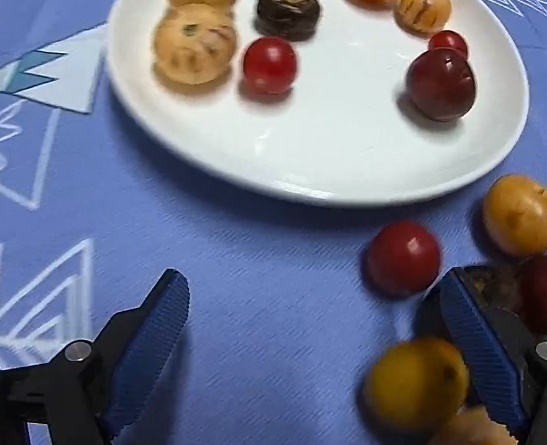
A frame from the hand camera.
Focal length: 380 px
- Tell me: the surface at (544, 258) or the surface at (242, 142), which is nearer the camera?
- That would be the surface at (544, 258).
- Tell me the distance from the camera to the surface at (270, 295).
- Looks like 0.16 m.
- What depth does the camera see the surface at (349, 142) at?
- 0.19 m from the camera.
- From the surface at (91, 426), how far is the surface at (149, 83)?
- Roughly 0.17 m.
- how far away is the surface at (242, 142) from the surface at (349, 142)
- They're about 0.05 m apart.
- distance from camera to the surface at (149, 83)?
- 0.18 m or so.
